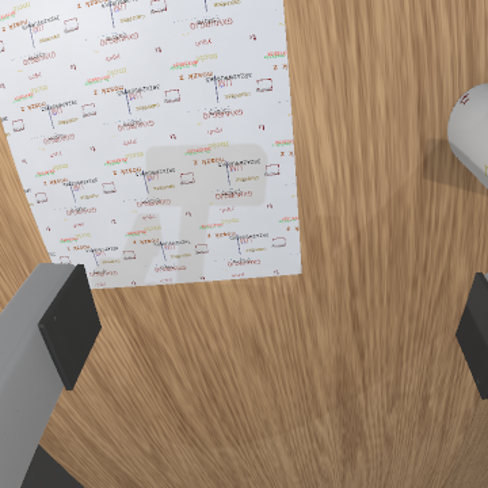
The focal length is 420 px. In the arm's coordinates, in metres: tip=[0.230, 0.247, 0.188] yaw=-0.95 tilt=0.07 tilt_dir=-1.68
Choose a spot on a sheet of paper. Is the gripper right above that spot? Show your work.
Sheet of paper: at (151, 134)
Going straight down, the gripper lands at: (268, 99)
Error right in the picture ≈ -0.080 m
Error up in the picture ≈ -0.022 m
Picture right, in the arm's axes = (cos(yaw), sin(yaw)) = (cos(-0.95), sin(-0.95)) = (0.582, -0.813)
Picture up, in the arm's axes = (-sin(yaw), cos(yaw)) = (0.813, 0.582)
Move = error right × picture right + error up × picture up = -0.080 × (0.582, -0.813) + (-0.022) × (0.813, 0.582) = (-0.064, 0.052) m
Goal = tip + move = (0.230, 0.247) + (-0.064, 0.052) = (0.166, 0.299) m
Length of the move = √((-0.064)² + 0.052²) = 0.082 m
Lined up (within 0.02 m)? 0.082 ≥ 0.02, so no
